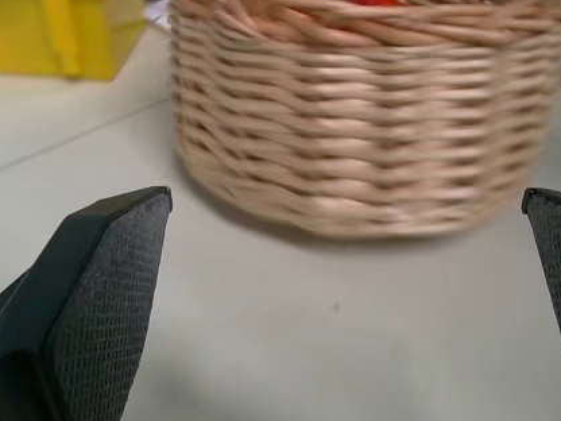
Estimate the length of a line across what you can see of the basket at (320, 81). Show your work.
True span ≈ 17.2 cm
Edge pixels: (173, 63), (550, 109)
Span in pixels = √((550 − 173)² + (109 − 63)²) = 380 px
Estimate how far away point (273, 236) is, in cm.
25.6
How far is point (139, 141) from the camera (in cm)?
32.2
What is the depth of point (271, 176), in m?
0.222
